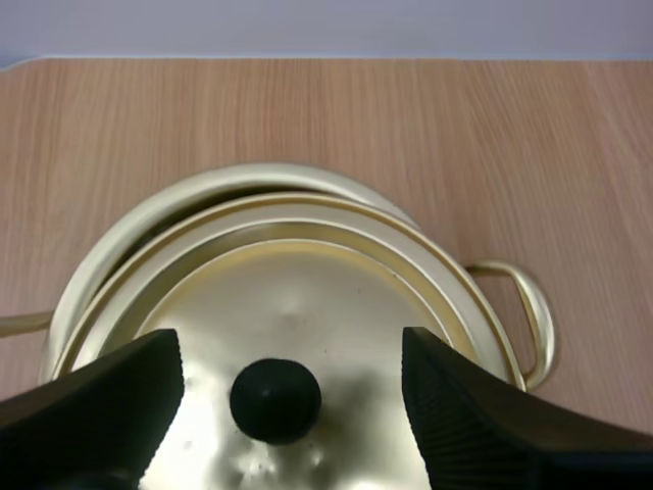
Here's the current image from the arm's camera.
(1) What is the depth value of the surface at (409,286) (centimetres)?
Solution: 16.2 centimetres
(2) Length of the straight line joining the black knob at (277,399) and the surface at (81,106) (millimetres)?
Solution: 232 millimetres
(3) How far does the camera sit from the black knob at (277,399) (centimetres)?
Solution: 13.2 centimetres
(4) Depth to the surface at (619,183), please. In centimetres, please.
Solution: 26.2 centimetres
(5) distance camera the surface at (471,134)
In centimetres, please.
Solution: 26.5 centimetres
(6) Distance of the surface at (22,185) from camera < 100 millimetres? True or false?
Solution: false
